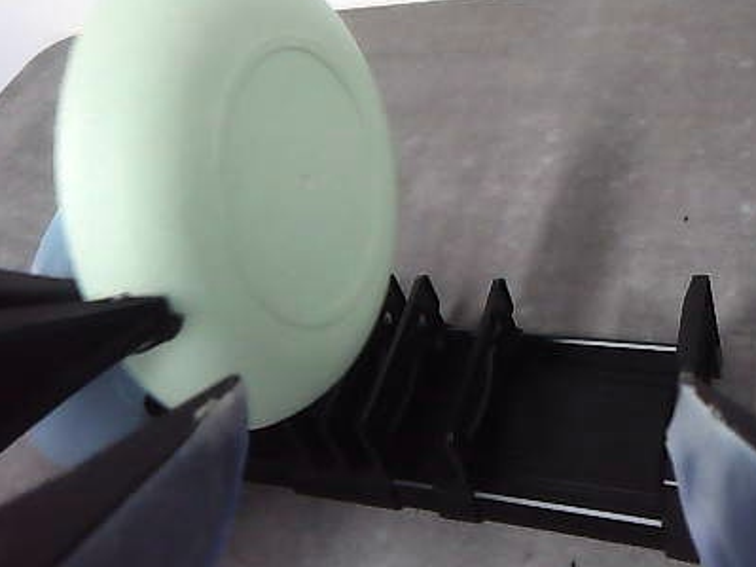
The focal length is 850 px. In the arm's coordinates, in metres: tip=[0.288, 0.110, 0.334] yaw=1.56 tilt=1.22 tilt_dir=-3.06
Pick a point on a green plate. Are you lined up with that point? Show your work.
Green plate: at (230, 188)
Spot straight below the gripper: below the picture
Offset right in the picture ≈ -0.114 m
Offset up in the picture ≈ 0.178 m
Picture right, in the arm's axes = (cos(yaw), sin(yaw)) = (cos(1.56), sin(1.56)) = (0.011, 1.000)
Picture up, in the arm's axes = (-sin(yaw), cos(yaw)) = (-1.000, 0.011)
Move = offset right · picture right + offset up · picture up = -0.114 · (0.011, 1.000) + 0.178 · (-1.000, 0.011) = (-0.179, -0.112) m
Target = tip + move = (0.288, 0.110) + (-0.179, -0.112) = (0.109, -0.002) m
Length of the move = √((-0.179)² + (-0.112)²) = 0.211 m
Lined up (within 0.02 m)? 0.211 ≥ 0.02, so no
